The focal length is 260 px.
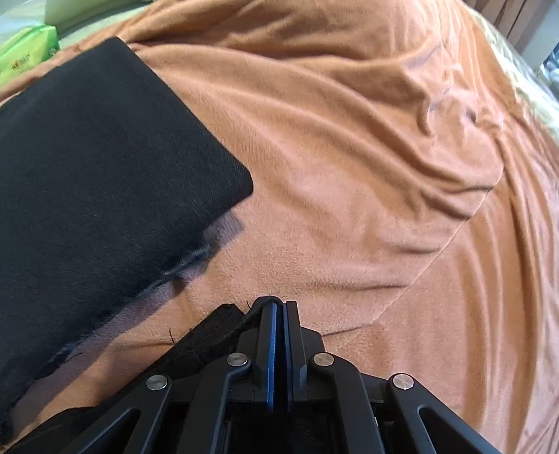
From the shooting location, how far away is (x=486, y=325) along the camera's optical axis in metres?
0.14

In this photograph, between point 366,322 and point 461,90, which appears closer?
point 366,322

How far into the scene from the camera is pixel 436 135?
21.4 cm

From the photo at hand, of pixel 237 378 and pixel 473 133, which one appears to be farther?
pixel 473 133

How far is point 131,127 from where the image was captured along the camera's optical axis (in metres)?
0.10

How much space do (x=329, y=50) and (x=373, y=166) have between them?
0.437 ft

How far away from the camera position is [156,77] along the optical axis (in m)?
0.12

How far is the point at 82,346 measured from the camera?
9.7 centimetres

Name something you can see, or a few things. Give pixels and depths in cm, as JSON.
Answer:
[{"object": "rumpled orange-brown fleece blanket", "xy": [358, 159], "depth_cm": 18.0}]

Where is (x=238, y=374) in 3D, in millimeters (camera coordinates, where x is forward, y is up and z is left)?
(67, -44, 12)

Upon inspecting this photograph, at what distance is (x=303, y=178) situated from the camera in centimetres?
16.4

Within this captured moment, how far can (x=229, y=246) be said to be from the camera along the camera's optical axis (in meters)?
0.14

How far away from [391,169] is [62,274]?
210 mm

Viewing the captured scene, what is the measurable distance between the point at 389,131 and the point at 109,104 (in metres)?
0.20

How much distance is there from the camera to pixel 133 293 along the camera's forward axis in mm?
93

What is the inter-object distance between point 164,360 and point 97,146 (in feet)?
0.34

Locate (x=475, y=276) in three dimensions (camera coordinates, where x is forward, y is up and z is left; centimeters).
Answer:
(16.2, -3.8, -15.8)

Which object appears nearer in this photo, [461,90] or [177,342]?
[177,342]
